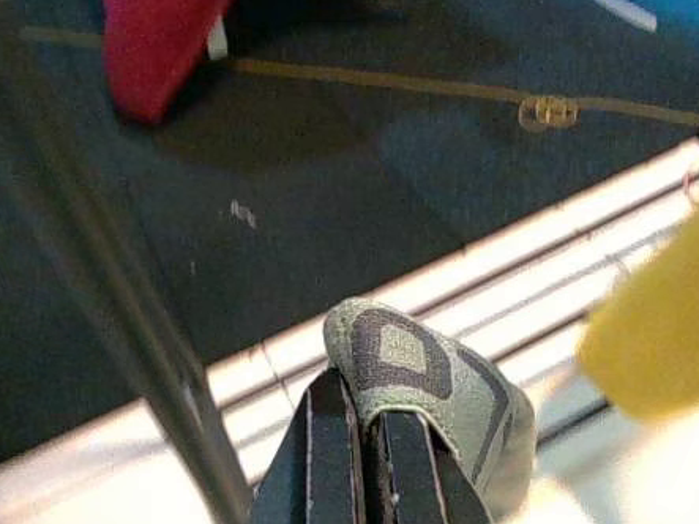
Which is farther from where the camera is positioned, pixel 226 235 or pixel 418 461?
pixel 226 235

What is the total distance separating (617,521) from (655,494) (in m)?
0.061

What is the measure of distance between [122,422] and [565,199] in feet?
2.594

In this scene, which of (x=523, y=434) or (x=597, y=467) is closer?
(x=523, y=434)

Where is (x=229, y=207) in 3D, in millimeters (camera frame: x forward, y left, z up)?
(1148, 220, 98)

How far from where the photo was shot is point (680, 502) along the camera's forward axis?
79.2cm

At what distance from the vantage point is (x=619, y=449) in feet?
2.756

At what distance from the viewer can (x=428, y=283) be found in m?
1.010

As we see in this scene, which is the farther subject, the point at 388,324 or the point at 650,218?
the point at 650,218

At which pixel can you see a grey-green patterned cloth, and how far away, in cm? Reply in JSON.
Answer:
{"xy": [428, 374], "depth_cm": 10.1}

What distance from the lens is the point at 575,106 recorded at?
1.257 meters

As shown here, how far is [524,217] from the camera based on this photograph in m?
1.080

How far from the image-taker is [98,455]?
0.870m

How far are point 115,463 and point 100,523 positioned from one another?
8.1 centimetres

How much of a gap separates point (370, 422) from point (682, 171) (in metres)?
1.197

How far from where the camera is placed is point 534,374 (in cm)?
90.8

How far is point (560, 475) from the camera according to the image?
821 mm

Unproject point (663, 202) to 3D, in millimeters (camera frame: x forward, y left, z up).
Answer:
(1081, -511, 97)
